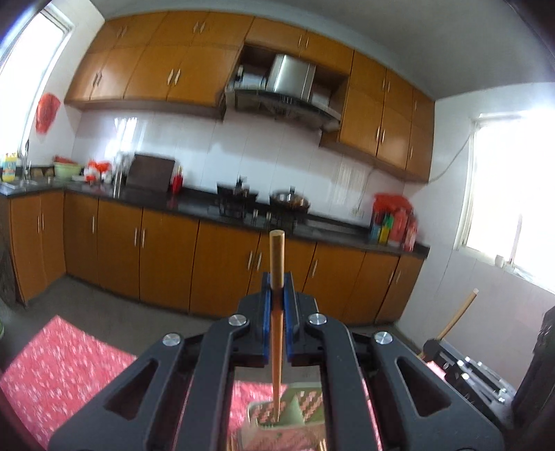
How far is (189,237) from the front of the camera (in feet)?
4.061

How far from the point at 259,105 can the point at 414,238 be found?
5.749 ft

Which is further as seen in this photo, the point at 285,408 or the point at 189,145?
the point at 189,145

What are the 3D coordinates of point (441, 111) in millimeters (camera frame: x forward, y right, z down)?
(1530, 1781, -1244)

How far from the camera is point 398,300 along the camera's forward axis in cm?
169.1

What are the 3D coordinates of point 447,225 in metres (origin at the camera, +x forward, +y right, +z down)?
(1.465, 1.537, -0.009)

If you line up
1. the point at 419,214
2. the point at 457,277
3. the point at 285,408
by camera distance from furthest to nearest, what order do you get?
the point at 419,214 → the point at 457,277 → the point at 285,408

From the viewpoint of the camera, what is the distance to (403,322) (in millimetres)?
1698

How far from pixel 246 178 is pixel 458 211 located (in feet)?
6.295

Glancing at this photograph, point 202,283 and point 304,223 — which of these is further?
point 304,223

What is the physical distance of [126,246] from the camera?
1.161m

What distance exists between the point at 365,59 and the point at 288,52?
746 millimetres

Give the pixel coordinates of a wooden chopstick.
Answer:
(276,264)

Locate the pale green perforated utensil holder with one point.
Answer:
[295,416]

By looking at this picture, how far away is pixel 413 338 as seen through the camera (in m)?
1.508

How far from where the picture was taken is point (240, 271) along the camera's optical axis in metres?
1.345

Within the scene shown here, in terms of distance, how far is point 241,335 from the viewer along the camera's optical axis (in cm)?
7.6

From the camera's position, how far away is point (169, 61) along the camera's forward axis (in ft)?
3.649

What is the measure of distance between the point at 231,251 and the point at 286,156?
100.0 centimetres
